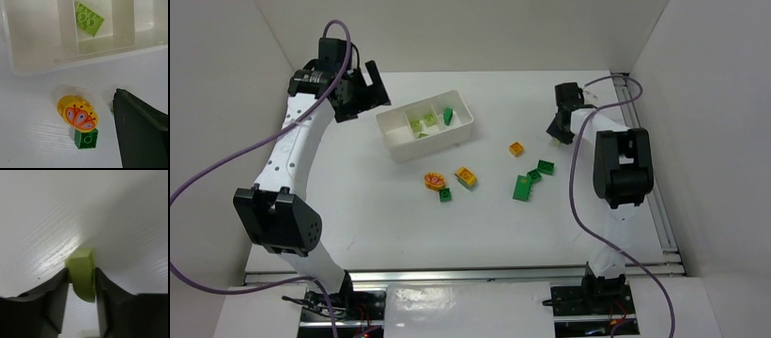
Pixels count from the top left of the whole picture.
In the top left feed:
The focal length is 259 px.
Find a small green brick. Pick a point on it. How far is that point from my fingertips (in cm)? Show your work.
Where the fingertips would meet: at (36, 94), depth ≈ 14.9 cm
Small green brick: at (86, 138), depth ≈ 42.5 cm
Ahead = object depth − fingertip depth = 42.5 − 14.9 = 27.6 cm
Right of the fingertips ≈ 7.0 cm
Down from the fingertips ≈ 10.4 cm
Total distance = √(ahead² + right² + down²) = √(27.6² + 7.0² + 10.4²) = 30.3 cm
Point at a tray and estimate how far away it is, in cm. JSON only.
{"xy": [34, 67], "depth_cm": 30.3}
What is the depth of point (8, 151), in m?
0.411
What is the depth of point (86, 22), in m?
0.373
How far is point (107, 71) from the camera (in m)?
0.426
